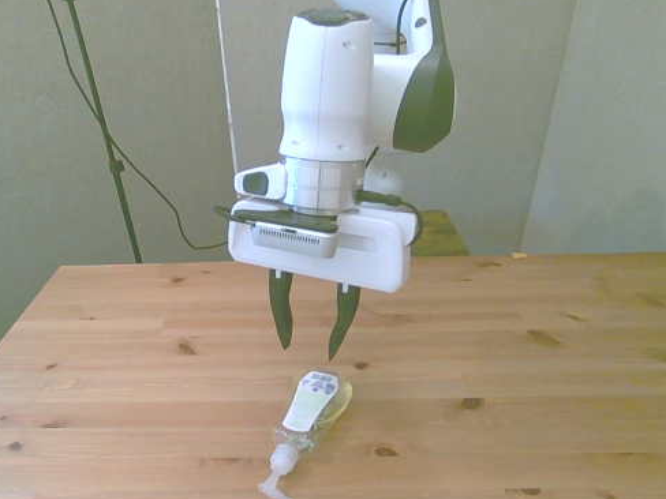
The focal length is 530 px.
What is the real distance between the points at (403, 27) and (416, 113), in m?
0.183
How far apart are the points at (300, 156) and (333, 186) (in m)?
0.042
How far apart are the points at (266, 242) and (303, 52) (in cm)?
19.3
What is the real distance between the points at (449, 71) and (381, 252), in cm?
20.5
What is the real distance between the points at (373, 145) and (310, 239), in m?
0.134
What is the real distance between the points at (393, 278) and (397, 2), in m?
0.352
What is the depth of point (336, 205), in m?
0.520
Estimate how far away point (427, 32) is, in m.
0.588
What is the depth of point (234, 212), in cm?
57.7
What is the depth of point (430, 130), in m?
0.553
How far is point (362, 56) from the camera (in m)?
0.477
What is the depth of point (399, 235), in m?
0.520
